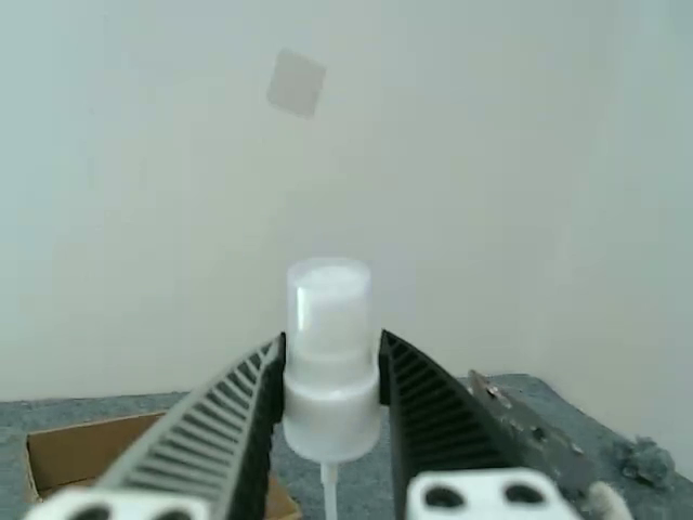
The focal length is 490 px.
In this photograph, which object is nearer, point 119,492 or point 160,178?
point 119,492

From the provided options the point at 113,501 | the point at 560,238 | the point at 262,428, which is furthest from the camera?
the point at 560,238

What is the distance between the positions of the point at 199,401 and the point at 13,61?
527mm

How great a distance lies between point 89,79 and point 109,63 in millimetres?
27

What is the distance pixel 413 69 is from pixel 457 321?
0.415 m

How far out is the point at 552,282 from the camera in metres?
0.894

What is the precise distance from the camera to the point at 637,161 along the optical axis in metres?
0.758

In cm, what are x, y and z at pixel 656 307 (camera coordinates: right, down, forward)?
(47.1, 6.6, 74.2)

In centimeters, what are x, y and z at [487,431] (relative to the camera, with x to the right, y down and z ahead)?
(2.6, 3.1, 9.0)

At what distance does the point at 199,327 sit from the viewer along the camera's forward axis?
0.671 m

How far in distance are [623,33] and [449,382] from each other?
0.853m

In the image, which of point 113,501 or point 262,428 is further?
point 262,428

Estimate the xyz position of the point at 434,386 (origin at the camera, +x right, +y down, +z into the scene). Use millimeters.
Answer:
(19, 26, 105)

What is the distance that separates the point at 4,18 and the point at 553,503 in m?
0.587

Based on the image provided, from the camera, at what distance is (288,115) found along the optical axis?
60.4 centimetres

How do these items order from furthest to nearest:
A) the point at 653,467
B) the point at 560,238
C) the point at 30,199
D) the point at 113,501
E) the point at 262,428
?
the point at 560,238, the point at 653,467, the point at 30,199, the point at 262,428, the point at 113,501

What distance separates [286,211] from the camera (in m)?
0.641

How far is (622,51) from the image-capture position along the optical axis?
764 mm

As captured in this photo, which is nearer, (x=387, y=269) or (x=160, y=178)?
(x=160, y=178)

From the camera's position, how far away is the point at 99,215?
0.564 m

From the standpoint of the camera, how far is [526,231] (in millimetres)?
826

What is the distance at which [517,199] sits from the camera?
79.3 centimetres

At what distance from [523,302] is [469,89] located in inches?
15.82
